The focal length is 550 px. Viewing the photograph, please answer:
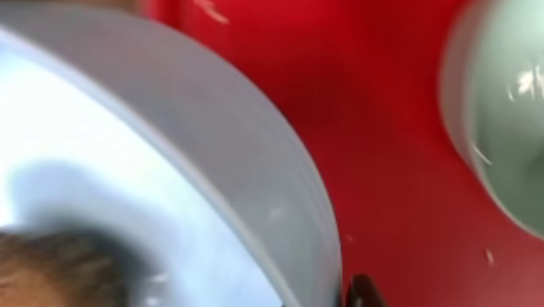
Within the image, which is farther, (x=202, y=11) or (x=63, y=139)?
(x=202, y=11)

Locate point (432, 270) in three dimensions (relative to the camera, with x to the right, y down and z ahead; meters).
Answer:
(0.073, 0.053, 0.248)

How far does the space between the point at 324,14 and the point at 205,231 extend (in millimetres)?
113

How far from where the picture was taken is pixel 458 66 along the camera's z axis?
21.2cm

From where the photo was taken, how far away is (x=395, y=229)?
23.9cm

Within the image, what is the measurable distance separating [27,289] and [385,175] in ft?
0.473

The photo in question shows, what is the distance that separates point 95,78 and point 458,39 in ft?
0.603

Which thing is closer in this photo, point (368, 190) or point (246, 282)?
point (246, 282)

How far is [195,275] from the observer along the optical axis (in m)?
0.135

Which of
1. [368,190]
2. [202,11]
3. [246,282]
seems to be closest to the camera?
[246,282]

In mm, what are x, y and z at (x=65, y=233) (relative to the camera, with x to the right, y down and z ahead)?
(-49, 19, 140)

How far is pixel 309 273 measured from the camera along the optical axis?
7.8 cm

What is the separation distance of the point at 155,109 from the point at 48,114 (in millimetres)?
68

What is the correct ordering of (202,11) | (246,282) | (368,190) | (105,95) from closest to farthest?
(105,95) < (246,282) < (202,11) < (368,190)

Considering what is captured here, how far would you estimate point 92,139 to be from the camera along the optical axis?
0.431 ft

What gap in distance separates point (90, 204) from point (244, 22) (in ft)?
0.318

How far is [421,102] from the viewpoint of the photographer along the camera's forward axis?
22.6 centimetres

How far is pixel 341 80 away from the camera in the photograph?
0.218 meters

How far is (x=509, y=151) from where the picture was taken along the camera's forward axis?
23.8 cm

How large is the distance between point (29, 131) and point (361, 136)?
5.17 inches

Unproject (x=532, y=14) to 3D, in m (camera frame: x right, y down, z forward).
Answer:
(0.114, -0.060, 0.224)

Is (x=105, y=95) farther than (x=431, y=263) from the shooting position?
No

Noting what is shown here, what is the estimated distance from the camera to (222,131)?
0.083 m
